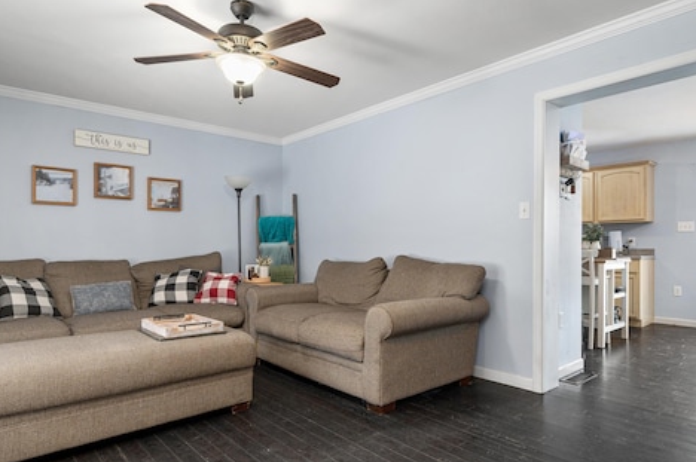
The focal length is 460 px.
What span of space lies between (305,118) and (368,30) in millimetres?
1982

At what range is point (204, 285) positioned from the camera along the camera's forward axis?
13.8 feet

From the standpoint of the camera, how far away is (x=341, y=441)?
234 cm

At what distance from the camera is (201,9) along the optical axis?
8.54 ft

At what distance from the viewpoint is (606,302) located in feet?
15.2

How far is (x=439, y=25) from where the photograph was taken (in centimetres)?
281

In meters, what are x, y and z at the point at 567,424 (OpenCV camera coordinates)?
(1.24, 1.10, 2.57)

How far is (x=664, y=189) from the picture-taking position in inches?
235

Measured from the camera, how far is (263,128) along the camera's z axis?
515 cm

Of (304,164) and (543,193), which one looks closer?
(543,193)

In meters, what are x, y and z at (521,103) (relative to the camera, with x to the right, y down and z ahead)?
(1.21, -0.89, 3.27)

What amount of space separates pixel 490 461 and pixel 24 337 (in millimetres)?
2893

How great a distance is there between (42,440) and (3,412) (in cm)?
24

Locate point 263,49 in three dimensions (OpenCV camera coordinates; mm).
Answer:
(-451, -965, 2484)

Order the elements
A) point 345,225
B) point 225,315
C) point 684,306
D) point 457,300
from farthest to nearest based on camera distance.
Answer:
point 684,306 > point 345,225 > point 225,315 > point 457,300

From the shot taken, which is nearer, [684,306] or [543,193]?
[543,193]

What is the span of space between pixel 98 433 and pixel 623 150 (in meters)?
6.91

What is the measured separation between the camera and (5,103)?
3821mm

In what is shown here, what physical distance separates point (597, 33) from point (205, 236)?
391 cm

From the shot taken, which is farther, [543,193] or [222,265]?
[222,265]

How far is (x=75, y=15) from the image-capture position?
2.63m

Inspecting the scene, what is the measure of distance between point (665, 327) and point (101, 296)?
6249 mm

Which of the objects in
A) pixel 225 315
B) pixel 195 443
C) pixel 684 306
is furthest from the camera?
pixel 684 306
